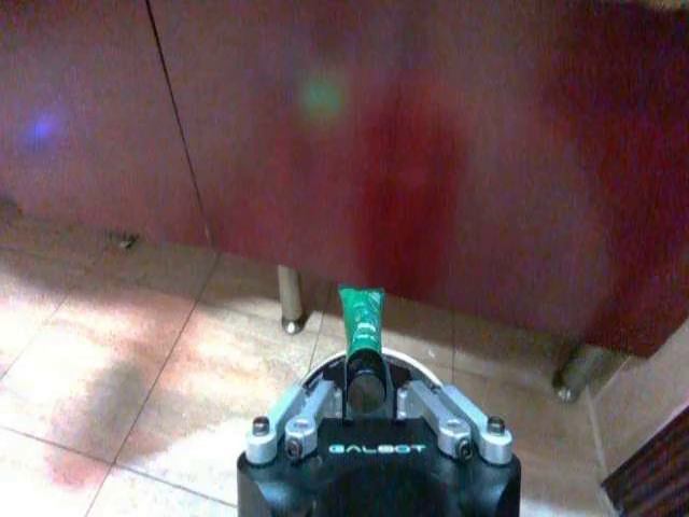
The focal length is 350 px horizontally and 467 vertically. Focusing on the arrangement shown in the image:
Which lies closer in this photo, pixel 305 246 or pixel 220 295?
pixel 305 246

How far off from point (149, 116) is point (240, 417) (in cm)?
43.2

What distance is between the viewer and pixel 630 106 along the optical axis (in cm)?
36.9

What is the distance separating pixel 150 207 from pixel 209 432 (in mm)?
332

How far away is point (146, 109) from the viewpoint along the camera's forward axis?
51.0cm

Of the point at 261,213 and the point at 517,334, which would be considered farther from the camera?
the point at 517,334

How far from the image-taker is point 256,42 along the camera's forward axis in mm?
421

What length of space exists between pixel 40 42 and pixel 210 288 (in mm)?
468

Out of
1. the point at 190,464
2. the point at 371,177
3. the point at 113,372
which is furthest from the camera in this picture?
the point at 113,372

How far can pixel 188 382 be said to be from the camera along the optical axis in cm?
71.7

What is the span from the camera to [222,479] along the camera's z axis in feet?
2.031

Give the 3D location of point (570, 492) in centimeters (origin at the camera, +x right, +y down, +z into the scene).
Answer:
(40.2, 30.5, 62.4)

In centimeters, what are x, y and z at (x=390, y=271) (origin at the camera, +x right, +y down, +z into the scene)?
(7.2, 0.7, 58.3)

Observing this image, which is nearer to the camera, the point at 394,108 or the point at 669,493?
the point at 394,108

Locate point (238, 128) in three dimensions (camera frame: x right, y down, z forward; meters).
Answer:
(-0.154, -0.146, 0.494)

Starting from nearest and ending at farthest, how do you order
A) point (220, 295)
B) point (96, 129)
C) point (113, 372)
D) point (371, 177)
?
point (371, 177) → point (96, 129) → point (113, 372) → point (220, 295)

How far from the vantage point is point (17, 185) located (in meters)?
0.675

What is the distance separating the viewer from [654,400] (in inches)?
21.68

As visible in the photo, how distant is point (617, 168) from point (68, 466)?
911 millimetres

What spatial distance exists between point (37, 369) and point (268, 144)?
2.102ft

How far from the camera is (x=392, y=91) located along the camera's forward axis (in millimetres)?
418

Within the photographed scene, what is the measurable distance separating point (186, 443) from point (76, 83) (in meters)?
0.482

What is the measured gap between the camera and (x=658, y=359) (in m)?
0.551
